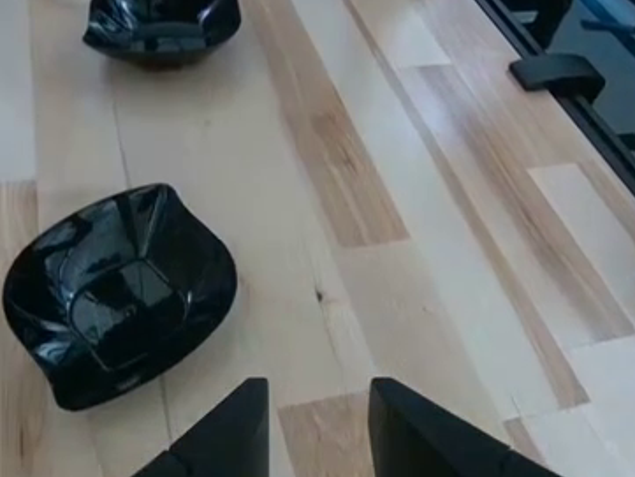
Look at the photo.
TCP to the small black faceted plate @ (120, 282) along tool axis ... 4.9 in
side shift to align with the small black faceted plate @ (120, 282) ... Left 2.8 in
